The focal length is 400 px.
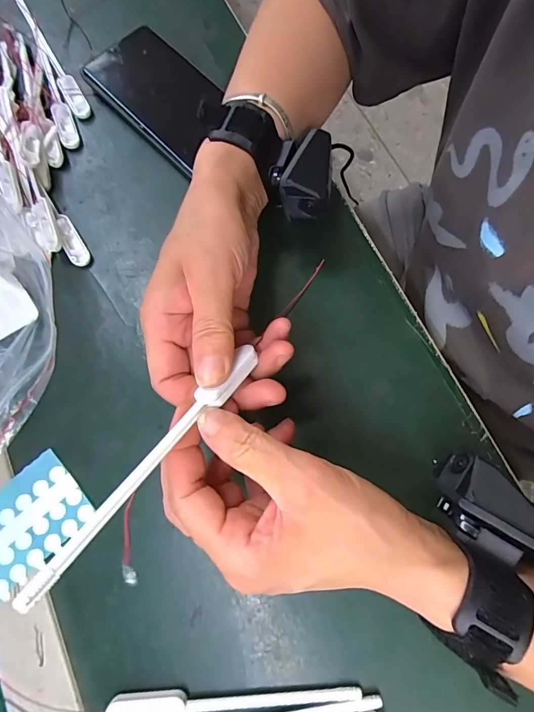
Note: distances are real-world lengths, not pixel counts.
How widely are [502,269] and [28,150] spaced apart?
358 mm

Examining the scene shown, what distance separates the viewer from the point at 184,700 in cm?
24.3

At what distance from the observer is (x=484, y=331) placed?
311mm

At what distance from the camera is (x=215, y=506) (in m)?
0.191

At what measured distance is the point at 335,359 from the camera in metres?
0.289

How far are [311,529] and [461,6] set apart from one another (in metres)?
0.318

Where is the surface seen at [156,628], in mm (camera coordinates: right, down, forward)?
(-68, 168, 258)

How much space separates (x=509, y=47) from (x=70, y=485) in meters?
0.381

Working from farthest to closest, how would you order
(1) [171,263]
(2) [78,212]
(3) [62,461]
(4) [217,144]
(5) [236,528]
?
(2) [78,212] > (3) [62,461] > (4) [217,144] > (1) [171,263] > (5) [236,528]

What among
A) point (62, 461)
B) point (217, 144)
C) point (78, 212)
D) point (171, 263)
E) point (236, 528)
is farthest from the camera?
point (78, 212)

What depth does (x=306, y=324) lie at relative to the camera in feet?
0.991

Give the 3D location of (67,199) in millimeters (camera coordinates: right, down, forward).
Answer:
(-161, -127, 330)

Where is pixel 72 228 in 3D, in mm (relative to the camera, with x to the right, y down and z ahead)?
(-149, -98, 315)

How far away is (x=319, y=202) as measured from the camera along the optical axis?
0.250 metres

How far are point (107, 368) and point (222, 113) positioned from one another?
0.618 feet

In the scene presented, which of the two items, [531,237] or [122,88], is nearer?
[531,237]

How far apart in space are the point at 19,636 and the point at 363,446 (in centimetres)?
24.4

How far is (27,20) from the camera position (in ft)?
1.185

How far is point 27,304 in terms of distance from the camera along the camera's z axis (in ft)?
0.959

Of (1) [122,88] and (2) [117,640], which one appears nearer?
(2) [117,640]

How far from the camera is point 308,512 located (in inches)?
6.99

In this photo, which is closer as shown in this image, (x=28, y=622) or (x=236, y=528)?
(x=236, y=528)

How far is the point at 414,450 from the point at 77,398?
0.238 metres
